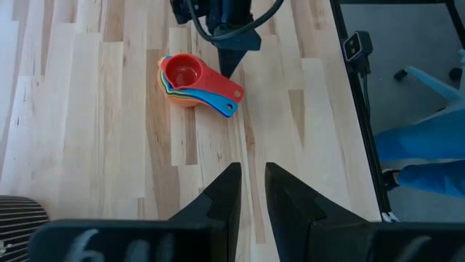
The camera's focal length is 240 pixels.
L/R of the red measuring cup w.r.t. gripper:
left
the red measuring cup distance along gripper axis (cm):
31.3
